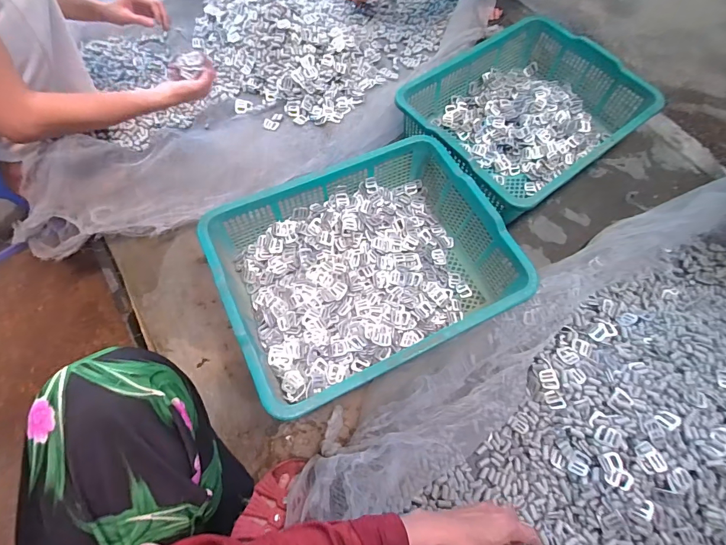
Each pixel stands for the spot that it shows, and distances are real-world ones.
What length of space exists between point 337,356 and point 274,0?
911 mm

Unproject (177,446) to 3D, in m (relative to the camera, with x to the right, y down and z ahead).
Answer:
(-0.154, 0.144, 0.317)

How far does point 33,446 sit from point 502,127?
0.94 meters

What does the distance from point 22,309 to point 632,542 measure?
4.031 feet

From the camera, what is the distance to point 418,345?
57.1 cm

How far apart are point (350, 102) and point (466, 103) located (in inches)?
11.09

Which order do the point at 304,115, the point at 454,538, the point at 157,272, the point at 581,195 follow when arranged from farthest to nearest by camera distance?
the point at 304,115, the point at 581,195, the point at 157,272, the point at 454,538

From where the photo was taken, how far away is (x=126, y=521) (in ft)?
0.94

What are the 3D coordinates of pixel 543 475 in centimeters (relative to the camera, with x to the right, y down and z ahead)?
(28.0, 31.4, 59.5)

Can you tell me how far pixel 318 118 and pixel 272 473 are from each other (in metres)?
0.76

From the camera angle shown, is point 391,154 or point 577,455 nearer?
point 577,455

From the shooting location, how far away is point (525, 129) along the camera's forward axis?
34.05 inches

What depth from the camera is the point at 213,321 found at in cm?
70.7

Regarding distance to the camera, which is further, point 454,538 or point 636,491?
point 636,491

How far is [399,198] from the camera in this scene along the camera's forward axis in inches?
31.74

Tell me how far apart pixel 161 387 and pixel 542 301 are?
0.63 metres

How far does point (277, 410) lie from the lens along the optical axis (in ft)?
1.72

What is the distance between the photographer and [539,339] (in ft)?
2.21

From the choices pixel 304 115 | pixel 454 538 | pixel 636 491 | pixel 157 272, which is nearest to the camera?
pixel 454 538

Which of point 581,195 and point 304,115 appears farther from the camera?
point 304,115

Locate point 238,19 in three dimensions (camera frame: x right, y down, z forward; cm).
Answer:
(-32.5, -66.2, 100.4)

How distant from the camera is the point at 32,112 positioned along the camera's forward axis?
58.9 cm

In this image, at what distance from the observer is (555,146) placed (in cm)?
85.1
